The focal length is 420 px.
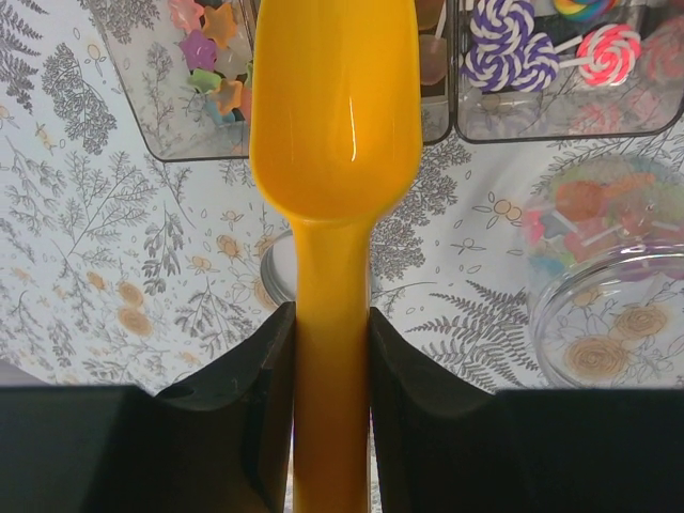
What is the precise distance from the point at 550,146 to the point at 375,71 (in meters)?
0.119

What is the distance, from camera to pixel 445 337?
1.039 feet

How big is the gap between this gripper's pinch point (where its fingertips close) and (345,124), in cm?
7.0

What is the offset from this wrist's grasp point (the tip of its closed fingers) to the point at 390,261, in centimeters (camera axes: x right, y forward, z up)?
(4.1, 14.3, 1.7)

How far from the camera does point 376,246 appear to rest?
0.288 metres

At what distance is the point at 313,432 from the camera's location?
117 mm

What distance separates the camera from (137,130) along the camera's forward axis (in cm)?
29.2

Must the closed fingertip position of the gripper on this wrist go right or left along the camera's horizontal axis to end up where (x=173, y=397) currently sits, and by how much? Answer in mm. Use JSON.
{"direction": "left", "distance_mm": 25}

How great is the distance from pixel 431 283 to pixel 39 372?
570 millimetres

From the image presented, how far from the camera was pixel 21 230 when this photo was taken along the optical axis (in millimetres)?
398

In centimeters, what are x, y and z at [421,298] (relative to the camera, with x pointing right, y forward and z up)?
(6.3, 30.3, -2.8)

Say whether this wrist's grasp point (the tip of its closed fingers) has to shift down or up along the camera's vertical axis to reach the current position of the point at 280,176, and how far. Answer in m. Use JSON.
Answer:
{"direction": "up", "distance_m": 0.047}

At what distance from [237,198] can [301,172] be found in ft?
0.523

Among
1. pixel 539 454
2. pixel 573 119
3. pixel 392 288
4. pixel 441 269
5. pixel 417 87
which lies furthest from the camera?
pixel 392 288

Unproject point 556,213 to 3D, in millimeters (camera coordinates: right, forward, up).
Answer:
(113, 211, 24)

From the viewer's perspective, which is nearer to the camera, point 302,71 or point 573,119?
point 302,71

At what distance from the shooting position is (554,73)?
19.4cm

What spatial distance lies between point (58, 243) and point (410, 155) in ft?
1.254

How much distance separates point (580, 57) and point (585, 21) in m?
0.015

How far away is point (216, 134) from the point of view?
0.275 meters

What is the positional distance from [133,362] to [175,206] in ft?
0.819

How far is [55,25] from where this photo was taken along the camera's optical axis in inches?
10.40

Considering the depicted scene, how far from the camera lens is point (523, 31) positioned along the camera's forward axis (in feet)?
0.607

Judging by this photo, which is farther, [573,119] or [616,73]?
[573,119]

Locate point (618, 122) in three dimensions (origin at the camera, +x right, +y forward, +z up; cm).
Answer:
(14.0, 20.4, 6.8)

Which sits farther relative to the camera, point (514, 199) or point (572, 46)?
point (514, 199)

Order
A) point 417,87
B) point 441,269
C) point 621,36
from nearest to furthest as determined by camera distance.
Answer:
point 417,87
point 621,36
point 441,269
